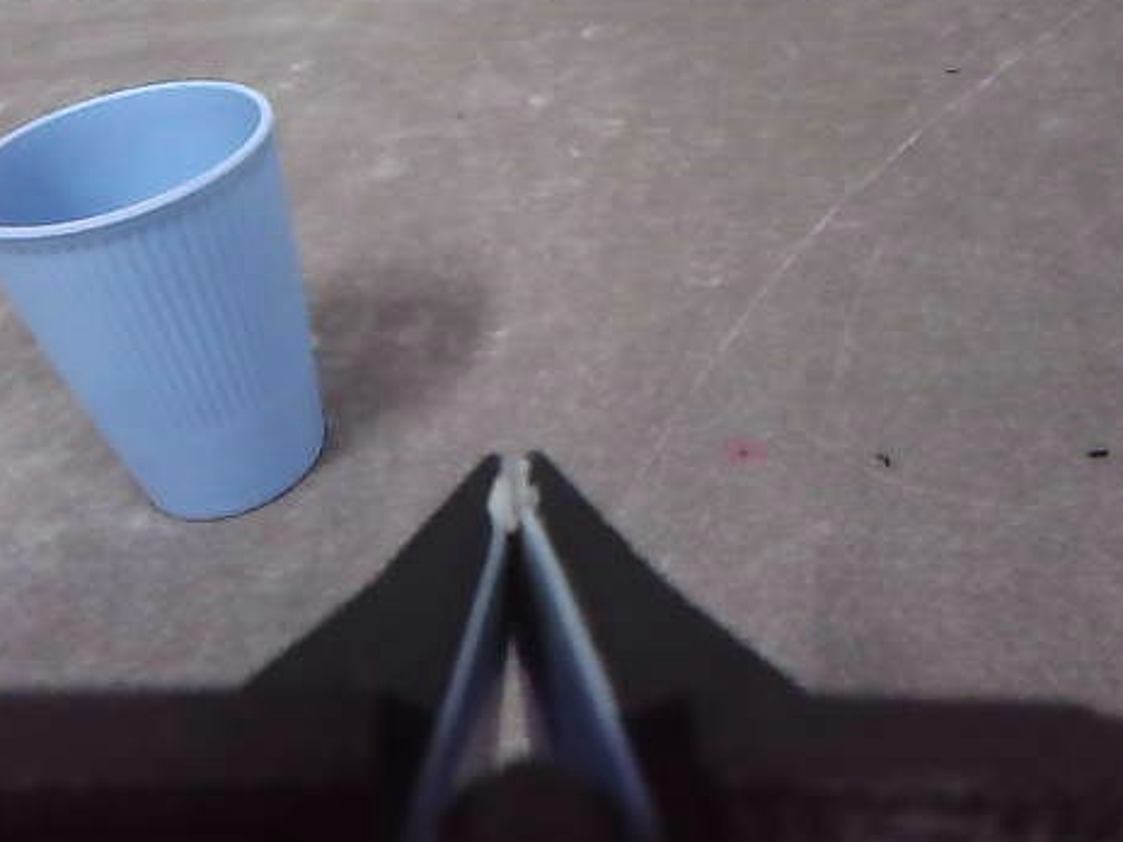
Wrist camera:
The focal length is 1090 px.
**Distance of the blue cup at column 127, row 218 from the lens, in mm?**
247 millimeters.

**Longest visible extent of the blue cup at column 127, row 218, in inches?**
4.7 inches.

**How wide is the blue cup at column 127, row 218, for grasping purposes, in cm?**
6.8 centimeters.

